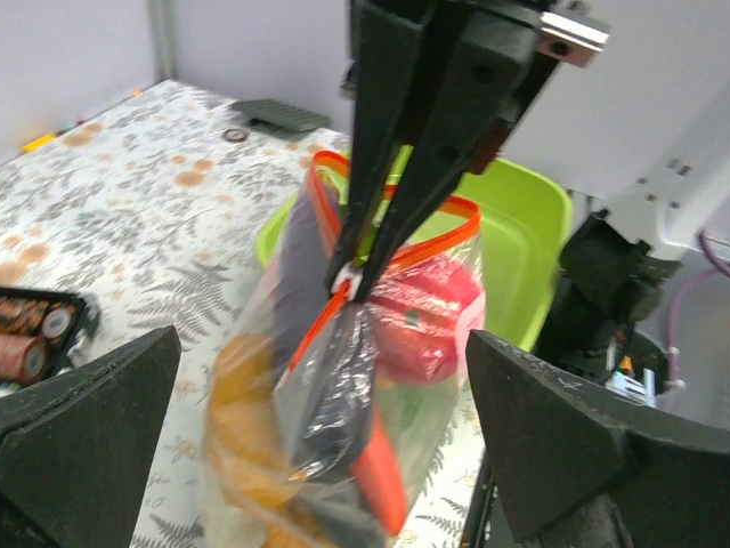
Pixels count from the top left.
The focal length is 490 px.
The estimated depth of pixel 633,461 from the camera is 7.1 centimetres.
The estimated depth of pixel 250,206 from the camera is 64.7 centimetres.
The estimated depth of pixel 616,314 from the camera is 46.0 centimetres.
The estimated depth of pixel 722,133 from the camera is 38.1 centimetres.
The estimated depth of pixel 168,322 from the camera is 48.9 centimetres.
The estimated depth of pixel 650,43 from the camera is 63.7 centimetres.
